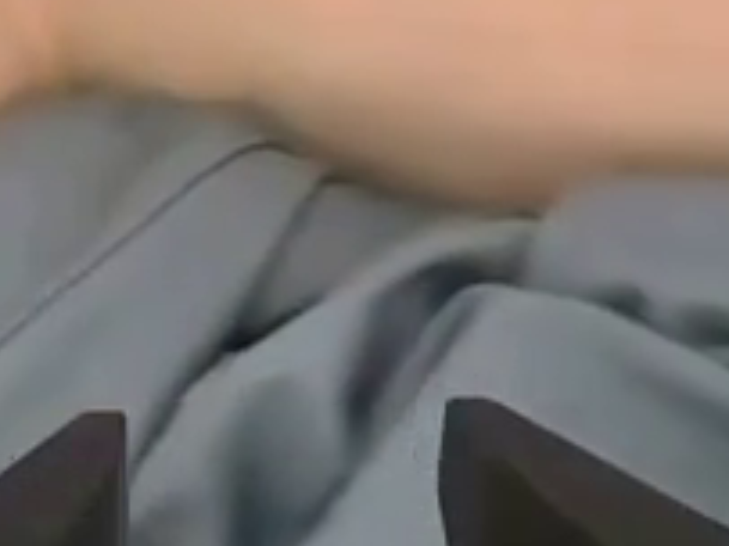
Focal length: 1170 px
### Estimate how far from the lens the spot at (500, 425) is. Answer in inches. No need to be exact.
Looks like 4 in.

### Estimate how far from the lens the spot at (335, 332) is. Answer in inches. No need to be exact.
Looks like 9 in.

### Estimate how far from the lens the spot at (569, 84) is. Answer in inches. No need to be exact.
Looks like 10 in.

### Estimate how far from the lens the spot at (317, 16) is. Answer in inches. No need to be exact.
Looks like 10 in.

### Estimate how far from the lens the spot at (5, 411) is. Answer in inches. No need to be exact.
Looks like 9 in.

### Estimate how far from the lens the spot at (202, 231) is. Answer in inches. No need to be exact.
Looks like 11 in.

